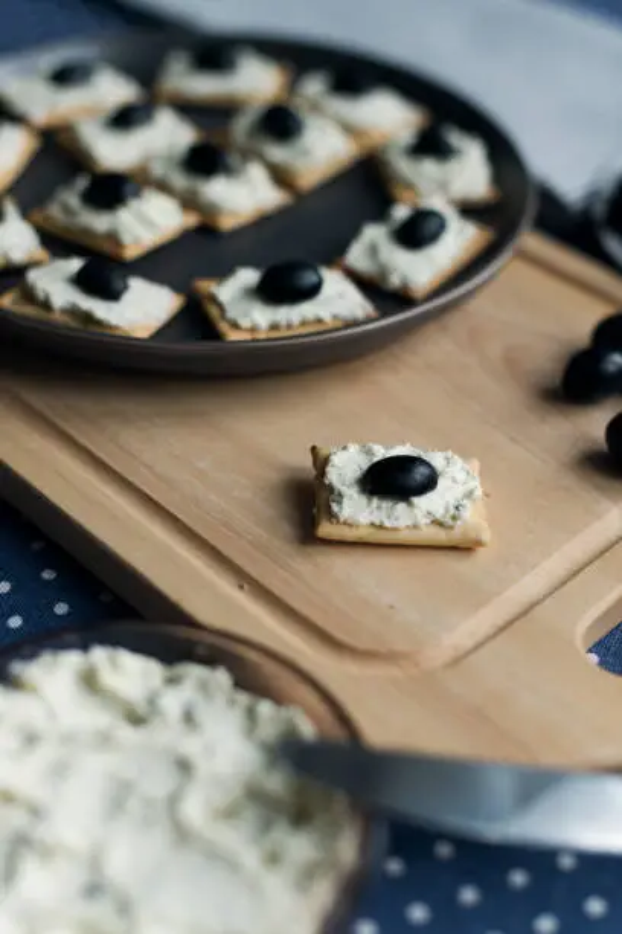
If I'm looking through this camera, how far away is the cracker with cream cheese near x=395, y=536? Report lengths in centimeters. Approximately 53.5 cm.
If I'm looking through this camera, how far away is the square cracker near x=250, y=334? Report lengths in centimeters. Approximately 59.2 cm.
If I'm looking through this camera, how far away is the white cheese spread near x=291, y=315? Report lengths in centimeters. Approximately 59.5 cm.
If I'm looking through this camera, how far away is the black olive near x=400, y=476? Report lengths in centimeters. Approximately 53.4 cm.
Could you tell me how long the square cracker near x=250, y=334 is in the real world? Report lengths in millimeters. Approximately 55 mm.
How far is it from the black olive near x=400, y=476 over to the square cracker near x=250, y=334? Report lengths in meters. Approximately 0.084 m.
